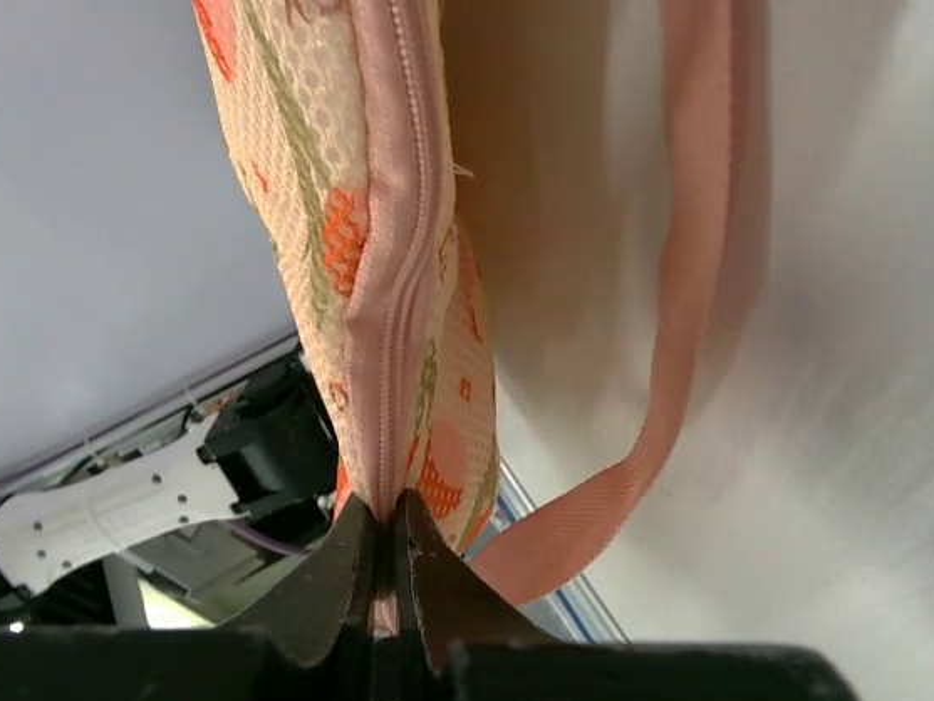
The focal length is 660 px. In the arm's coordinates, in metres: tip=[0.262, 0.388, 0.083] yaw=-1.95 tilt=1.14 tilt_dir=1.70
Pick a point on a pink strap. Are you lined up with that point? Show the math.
Pink strap: at (700, 252)
Where the gripper would land if lowered straight down: (644, 364)
Offset right in the image ≈ -0.008 m (as if seen from straight overhead; perspective puts the point's pixel right of the landing spot)
Offset up in the image ≈ 0.045 m
Image right, in the arm's axes = (cos(yaw), sin(yaw)) = (cos(-1.95), sin(-1.95)) = (-0.370, -0.929)
Image up, in the arm's axes = (-sin(yaw), cos(yaw)) = (0.929, -0.370)
Move = offset right × image right + offset up × image up = -0.008 × (-0.370, -0.929) + 0.045 × (0.929, -0.370) = (0.045, -0.009) m
Goal = tip + move = (0.262, 0.388) + (0.045, -0.009) = (0.307, 0.379) m
Distance to move = √(0.045² + (-0.009)²) = 0.046 m
Lined up (within 0.02 m)? 0.046 ≥ 0.02, so no
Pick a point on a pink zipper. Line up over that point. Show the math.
Pink zipper: at (408, 252)
Where the gripper would land if lowered straight down: (644, 364)
Offset right in the image ≈ -0.032 m
Offset up in the image ≈ 0.047 m
Image right, in the arm's axes = (cos(yaw), sin(yaw)) = (cos(-1.95), sin(-1.95)) = (-0.370, -0.929)
Image up, in the arm's axes = (-sin(yaw), cos(yaw)) = (0.929, -0.370)
Move = offset right × image right + offset up × image up = -0.032 × (-0.370, -0.929) + 0.047 × (0.929, -0.370) = (0.056, 0.012) m
Goal = tip + move = (0.262, 0.388) + (0.056, 0.012) = (0.318, 0.400) m
Distance to move = √(0.056² + 0.012²) = 0.057 m
Lined up already (within 0.02 m)? 0.057 ≥ 0.02, so no
